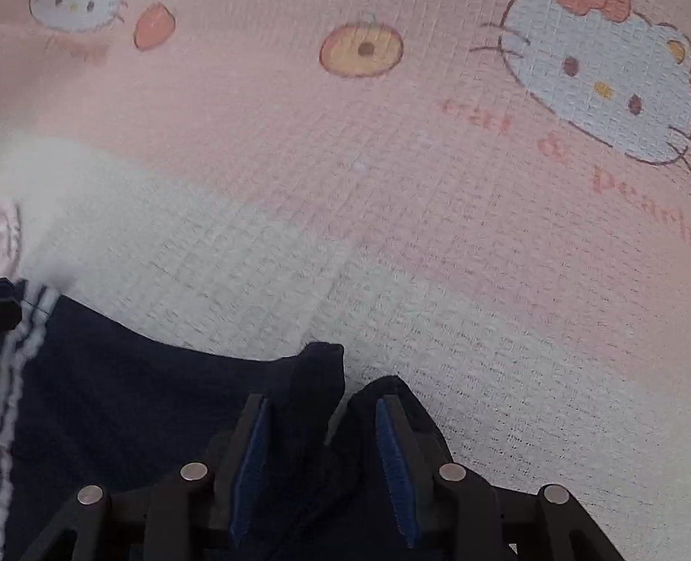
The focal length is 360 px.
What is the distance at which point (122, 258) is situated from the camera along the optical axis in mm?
206

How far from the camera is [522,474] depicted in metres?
0.138

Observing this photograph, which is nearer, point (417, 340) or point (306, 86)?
point (417, 340)

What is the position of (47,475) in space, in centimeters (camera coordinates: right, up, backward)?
(-17.3, -10.9, -12.9)

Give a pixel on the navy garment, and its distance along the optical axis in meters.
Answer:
(136,399), 0.154 meters

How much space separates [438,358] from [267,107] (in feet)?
0.768

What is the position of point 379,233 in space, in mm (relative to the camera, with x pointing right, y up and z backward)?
(20, 28, -207)

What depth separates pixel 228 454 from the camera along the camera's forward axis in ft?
0.262

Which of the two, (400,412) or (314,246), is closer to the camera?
(400,412)

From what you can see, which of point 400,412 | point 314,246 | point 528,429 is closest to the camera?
point 400,412

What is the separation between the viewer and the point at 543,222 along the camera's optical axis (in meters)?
0.212

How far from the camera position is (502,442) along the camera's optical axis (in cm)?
14.6

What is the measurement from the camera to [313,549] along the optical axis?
119 millimetres

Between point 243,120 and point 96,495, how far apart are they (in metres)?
0.278

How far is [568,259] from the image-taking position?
7.75 inches

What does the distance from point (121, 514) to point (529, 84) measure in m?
0.355

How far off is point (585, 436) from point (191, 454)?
20.0 cm

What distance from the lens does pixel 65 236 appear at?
22.3 centimetres
